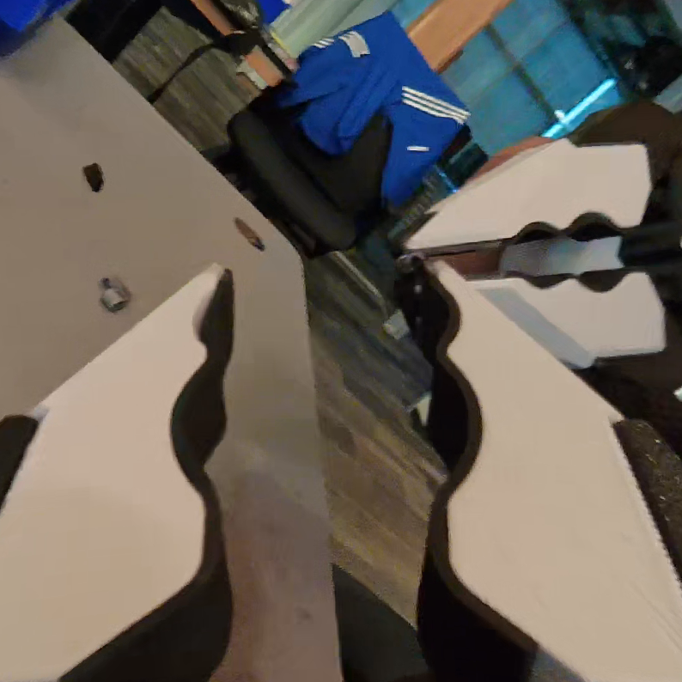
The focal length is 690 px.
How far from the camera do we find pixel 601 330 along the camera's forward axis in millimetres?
195

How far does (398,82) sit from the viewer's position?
7.660ft

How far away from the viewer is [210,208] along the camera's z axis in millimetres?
508

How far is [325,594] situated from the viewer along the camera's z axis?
0.28 metres

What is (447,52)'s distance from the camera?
2707 mm

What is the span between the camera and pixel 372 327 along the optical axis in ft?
13.39

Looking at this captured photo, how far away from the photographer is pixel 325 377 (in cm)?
282.1

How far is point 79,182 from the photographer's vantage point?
358 millimetres
